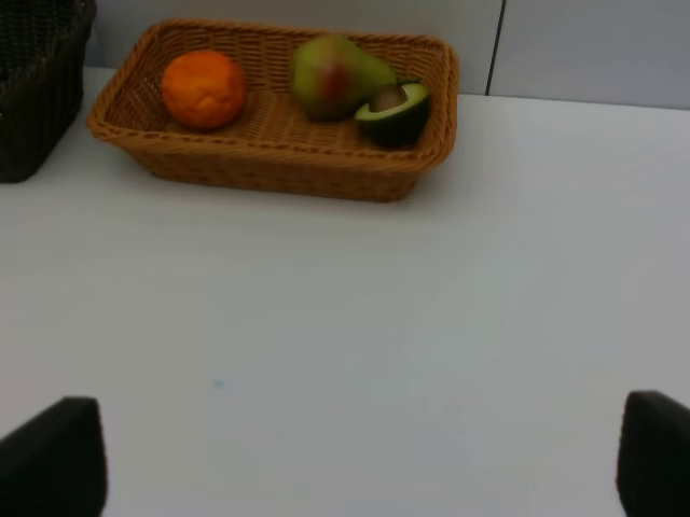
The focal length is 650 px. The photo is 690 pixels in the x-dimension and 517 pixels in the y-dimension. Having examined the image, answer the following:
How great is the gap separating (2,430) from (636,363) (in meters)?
0.419

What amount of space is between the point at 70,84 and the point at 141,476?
1.257ft

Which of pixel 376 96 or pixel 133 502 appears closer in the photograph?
pixel 133 502

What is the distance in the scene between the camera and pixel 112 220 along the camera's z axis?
54.6 cm

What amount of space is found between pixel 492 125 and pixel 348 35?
0.164 m

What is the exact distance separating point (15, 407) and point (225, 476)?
0.148 m

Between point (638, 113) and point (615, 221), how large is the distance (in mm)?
168

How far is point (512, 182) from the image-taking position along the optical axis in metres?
0.586

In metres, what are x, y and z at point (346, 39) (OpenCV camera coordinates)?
(-0.001, -0.199, 0.597)

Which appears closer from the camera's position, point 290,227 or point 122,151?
point 290,227

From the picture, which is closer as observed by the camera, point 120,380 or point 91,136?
point 120,380

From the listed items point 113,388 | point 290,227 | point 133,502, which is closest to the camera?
point 133,502

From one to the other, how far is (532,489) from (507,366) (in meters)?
0.086

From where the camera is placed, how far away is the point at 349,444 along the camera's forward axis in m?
0.412

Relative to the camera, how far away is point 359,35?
2.083ft

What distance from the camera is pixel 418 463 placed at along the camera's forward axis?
1.327 ft

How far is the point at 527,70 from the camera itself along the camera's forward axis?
65.8 cm

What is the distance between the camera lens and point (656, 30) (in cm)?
61.4

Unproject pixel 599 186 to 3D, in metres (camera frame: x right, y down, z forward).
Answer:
(0.223, -0.064, 0.584)

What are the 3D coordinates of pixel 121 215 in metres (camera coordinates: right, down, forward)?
(-0.188, -0.036, 0.551)

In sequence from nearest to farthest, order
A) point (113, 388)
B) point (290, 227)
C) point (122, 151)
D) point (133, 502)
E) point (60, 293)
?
point (133, 502)
point (113, 388)
point (60, 293)
point (290, 227)
point (122, 151)

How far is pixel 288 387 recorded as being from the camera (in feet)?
1.442

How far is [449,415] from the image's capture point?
42.7 cm
